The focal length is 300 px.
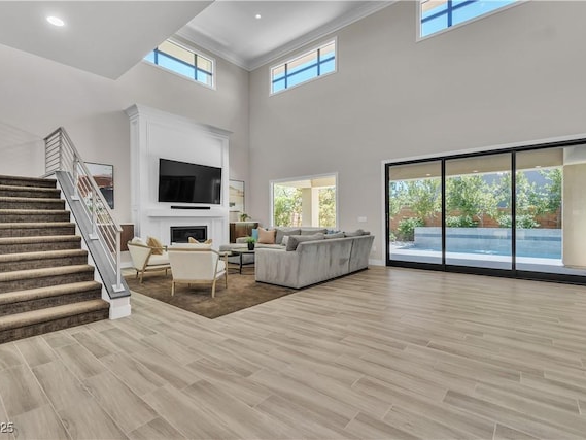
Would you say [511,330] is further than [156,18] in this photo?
No

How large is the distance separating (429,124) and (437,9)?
2564 millimetres

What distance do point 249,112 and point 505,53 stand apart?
23.5ft

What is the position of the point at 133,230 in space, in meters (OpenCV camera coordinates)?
(-3.78, 0.24, 6.97)

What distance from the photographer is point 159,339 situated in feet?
9.28

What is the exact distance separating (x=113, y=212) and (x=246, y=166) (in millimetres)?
4498

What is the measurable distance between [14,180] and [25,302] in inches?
102

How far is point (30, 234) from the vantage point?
381 cm

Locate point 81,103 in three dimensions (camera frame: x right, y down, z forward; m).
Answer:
(-4.69, -2.58, 6.51)

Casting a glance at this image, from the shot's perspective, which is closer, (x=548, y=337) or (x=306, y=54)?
(x=548, y=337)

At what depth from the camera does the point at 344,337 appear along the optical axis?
2.90 metres

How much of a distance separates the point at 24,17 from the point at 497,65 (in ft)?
26.5

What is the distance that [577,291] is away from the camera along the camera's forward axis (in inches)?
189

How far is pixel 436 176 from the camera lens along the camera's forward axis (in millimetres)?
6745

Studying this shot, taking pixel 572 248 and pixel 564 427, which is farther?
pixel 572 248

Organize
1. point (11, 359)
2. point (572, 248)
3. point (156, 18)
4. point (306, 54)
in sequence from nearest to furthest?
point (11, 359) → point (156, 18) → point (572, 248) → point (306, 54)

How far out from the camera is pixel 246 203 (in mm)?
10086

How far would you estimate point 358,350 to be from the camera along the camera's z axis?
2.61 m

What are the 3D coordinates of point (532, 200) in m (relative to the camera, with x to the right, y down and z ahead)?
(4.44, -0.36, 5.67)

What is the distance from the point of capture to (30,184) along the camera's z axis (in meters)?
4.67

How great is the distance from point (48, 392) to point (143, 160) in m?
6.10

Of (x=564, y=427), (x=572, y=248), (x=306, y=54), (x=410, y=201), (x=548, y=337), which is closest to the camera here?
(x=564, y=427)

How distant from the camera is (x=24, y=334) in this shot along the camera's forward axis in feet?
9.25
